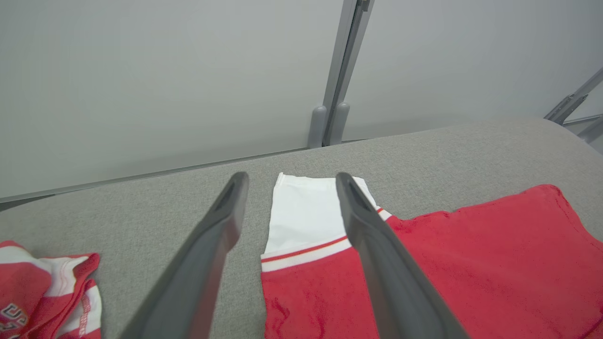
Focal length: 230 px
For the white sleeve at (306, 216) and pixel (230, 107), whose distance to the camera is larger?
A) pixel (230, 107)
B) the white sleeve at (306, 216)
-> A) pixel (230, 107)
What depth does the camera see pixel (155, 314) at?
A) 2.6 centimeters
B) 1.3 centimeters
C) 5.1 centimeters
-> C) 5.1 centimeters
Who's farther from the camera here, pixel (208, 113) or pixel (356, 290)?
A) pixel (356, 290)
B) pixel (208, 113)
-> B) pixel (208, 113)
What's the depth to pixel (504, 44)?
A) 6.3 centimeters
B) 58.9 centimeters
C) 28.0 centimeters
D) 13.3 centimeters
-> B) 58.9 centimeters
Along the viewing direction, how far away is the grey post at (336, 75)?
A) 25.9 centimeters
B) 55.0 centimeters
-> B) 55.0 centimeters
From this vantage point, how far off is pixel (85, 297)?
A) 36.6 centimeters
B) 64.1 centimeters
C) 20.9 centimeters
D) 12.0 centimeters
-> C) 20.9 centimeters
